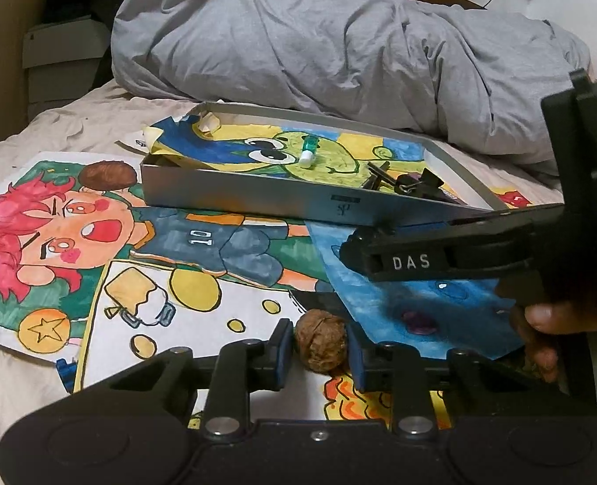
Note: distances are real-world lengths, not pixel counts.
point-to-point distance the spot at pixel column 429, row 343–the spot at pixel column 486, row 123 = 21 inches.
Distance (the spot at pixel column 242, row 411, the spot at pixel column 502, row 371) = 3 inches.
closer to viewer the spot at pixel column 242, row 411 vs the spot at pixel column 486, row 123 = The spot at pixel column 242, row 411.
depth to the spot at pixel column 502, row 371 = 3 inches.
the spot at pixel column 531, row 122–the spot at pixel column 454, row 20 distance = 18 inches.
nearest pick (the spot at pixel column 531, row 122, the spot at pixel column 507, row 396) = The spot at pixel column 507, row 396.
